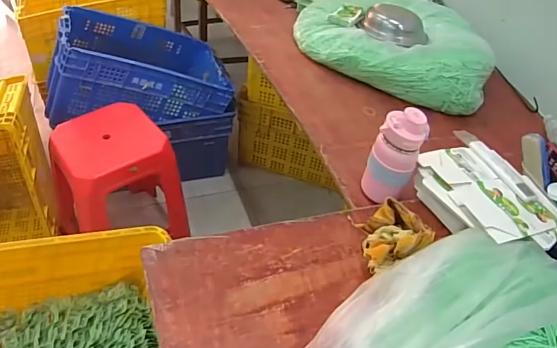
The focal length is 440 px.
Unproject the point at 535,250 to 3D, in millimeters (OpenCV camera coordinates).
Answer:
(415, 92, 597)

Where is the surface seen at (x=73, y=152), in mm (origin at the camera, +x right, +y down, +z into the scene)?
(-527, -70, 1055)

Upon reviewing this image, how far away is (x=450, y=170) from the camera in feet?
2.510

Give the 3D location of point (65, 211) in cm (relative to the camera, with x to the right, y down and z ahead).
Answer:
(-65.5, 10.5, 123.5)

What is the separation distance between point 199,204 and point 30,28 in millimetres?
925

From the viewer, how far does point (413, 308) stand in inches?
19.12

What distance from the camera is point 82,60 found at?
1.140 meters

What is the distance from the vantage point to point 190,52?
165.3 cm

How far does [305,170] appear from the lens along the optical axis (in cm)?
166.6

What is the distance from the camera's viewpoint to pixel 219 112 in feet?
4.718

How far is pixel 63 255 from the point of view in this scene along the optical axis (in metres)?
0.682

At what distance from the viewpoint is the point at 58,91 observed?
1.192 meters

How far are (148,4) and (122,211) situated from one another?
80.2 centimetres

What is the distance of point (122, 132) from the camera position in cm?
109.8

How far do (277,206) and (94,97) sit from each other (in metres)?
0.704
